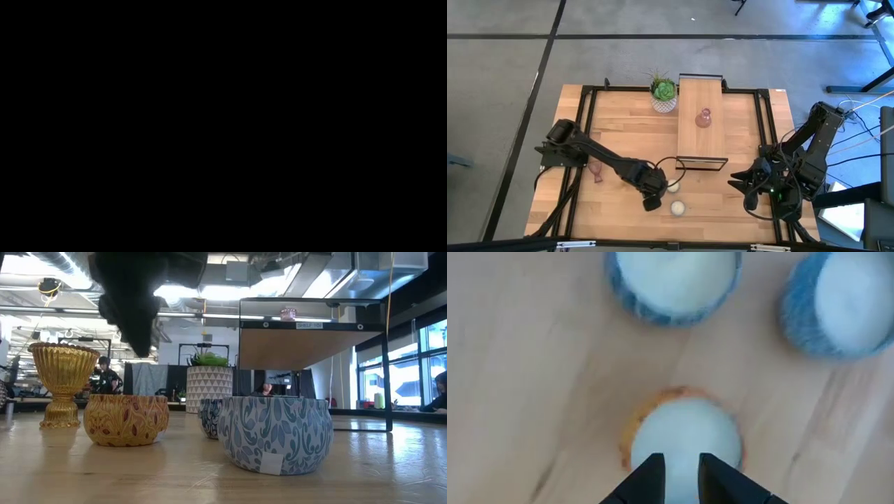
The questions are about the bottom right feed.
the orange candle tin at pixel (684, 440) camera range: 14 centimeters
